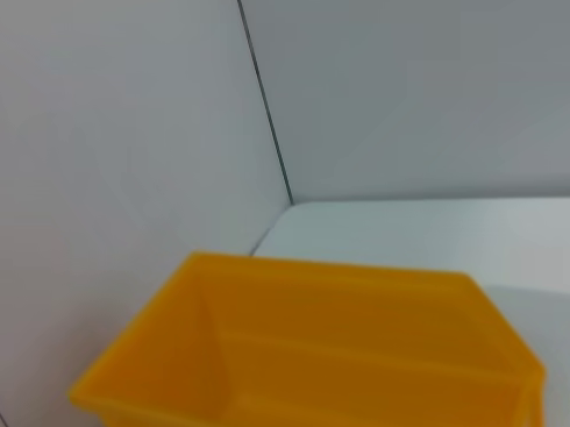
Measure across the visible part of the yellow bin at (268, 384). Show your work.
True span ≈ 24.8 cm
Opposite edges: (80, 380), (542, 380)
Span in pixels = 542 - 80 = 462 px
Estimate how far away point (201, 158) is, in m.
0.623
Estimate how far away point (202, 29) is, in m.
0.616
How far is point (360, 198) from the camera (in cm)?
72.1
